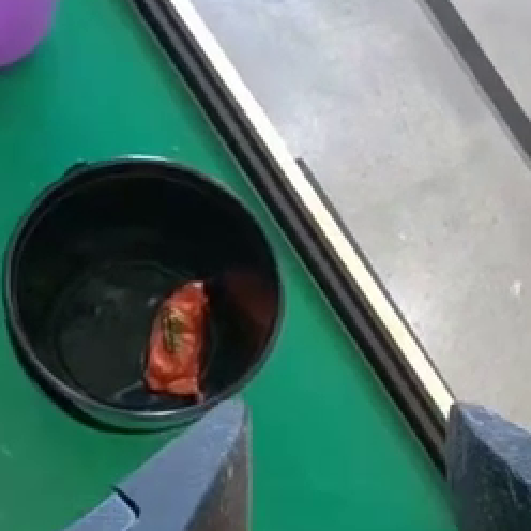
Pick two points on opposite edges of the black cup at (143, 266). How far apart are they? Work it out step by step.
Actual size ≈ 15.1 cm
Opposite edges: (143, 159), (143, 429)
Size in pixels = 429 - 159 = 270 px
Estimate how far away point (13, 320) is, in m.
0.345
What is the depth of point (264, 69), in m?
1.548
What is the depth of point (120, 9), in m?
0.545
